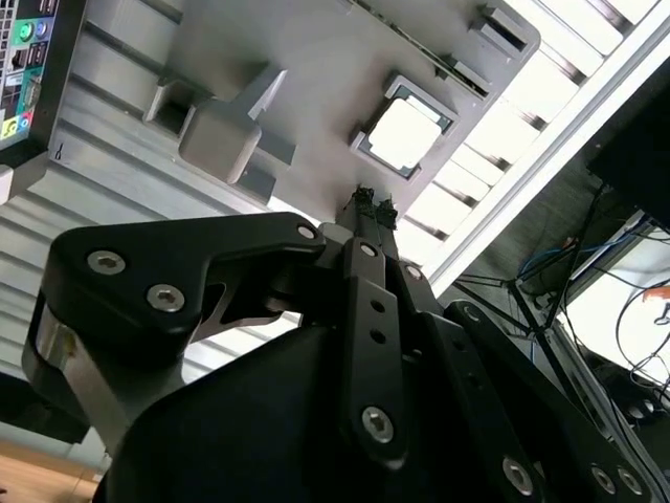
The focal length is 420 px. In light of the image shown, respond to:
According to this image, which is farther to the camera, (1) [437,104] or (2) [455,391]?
(1) [437,104]

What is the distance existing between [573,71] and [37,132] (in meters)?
0.404

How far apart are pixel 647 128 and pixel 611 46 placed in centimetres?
104.3

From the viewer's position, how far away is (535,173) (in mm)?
343

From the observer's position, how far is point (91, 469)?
2.775 feet

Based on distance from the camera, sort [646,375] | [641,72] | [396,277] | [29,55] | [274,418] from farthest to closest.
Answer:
[646,375]
[641,72]
[29,55]
[396,277]
[274,418]

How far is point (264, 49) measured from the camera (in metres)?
0.290

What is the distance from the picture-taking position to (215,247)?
9.1 centimetres

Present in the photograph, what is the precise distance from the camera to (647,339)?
1.397 metres

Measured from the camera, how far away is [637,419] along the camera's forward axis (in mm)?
1706

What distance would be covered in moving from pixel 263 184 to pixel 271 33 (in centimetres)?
10.7

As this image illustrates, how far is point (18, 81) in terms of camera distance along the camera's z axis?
0.270 m

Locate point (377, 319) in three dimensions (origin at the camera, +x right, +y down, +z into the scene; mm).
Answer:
(9, 15, 89)

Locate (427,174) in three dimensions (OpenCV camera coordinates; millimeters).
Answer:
(77, -61, 338)

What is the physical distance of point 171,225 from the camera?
0.091 m

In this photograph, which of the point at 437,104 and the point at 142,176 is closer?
the point at 437,104

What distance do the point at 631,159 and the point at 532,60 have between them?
40.79 inches
